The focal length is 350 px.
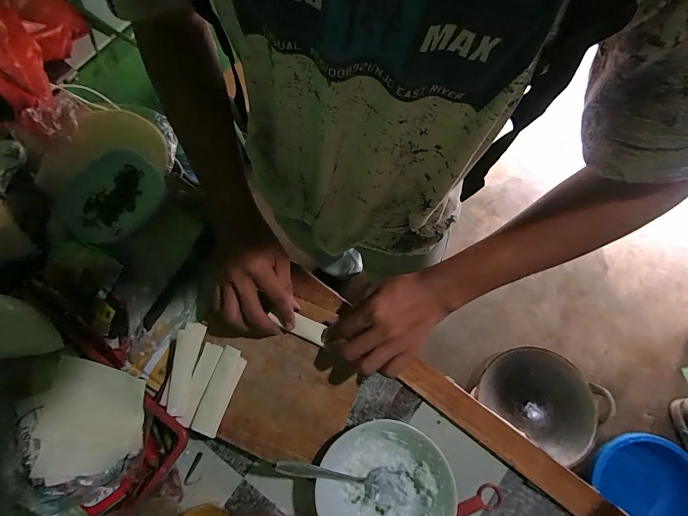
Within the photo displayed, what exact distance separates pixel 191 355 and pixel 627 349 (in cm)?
150.4

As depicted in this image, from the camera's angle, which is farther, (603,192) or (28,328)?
(28,328)

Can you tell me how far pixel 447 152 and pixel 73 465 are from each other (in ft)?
1.681

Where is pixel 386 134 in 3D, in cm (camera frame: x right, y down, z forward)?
(3.3, -10.1, 28.2)

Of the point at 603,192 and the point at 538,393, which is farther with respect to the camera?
the point at 538,393

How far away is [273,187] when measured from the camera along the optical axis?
53.8cm

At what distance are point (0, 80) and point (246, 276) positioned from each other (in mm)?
446

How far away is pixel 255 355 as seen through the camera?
438 millimetres

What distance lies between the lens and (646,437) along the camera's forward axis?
1.166m

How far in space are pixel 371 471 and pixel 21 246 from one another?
52.8 cm

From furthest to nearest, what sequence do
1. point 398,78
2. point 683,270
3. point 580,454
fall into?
point 683,270 → point 580,454 → point 398,78

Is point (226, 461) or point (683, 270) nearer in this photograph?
point (226, 461)

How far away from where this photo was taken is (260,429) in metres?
0.427

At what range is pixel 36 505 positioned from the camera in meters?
0.346

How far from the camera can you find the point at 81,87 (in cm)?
58.9

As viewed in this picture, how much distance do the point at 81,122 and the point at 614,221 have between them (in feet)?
2.280

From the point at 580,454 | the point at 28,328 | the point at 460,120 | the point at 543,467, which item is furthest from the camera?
the point at 580,454

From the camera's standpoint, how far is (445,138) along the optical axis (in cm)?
30.3

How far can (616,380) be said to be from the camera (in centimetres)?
127.2

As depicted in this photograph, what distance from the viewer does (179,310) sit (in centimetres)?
47.7

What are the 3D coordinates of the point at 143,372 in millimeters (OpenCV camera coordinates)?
(-268, 151, 458)

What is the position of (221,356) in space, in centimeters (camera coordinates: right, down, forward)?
(-15.4, 12.3, 43.5)

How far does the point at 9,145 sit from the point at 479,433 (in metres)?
0.740
